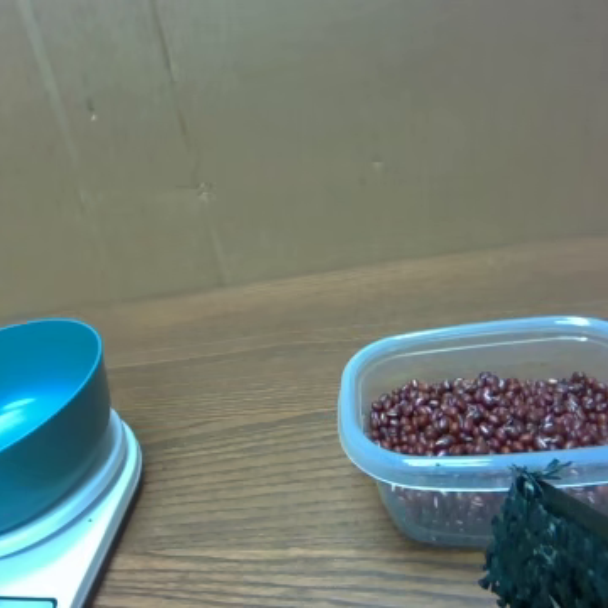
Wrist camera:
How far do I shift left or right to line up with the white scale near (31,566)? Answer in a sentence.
For the fingers to line up with the white scale near (31,566), the hand should shift 11.7 cm left.
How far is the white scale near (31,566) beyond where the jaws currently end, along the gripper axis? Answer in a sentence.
Along where the gripper points, the separation between its tips and the white scale near (31,566) is 14.3 cm.
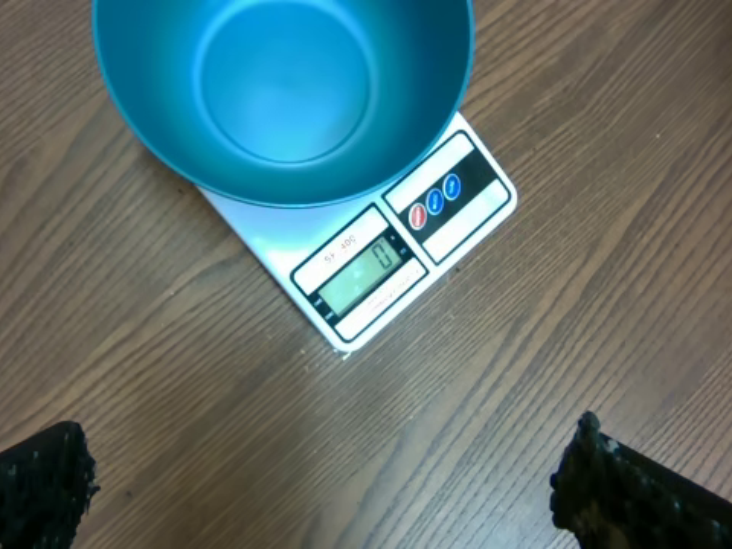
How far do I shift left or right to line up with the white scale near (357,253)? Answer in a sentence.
For the fingers to line up with the white scale near (357,253), the hand should shift 1.4 cm right.
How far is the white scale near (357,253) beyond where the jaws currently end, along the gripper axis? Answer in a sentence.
Along where the gripper points, the separation between its tips and the white scale near (357,253) is 20.1 cm.
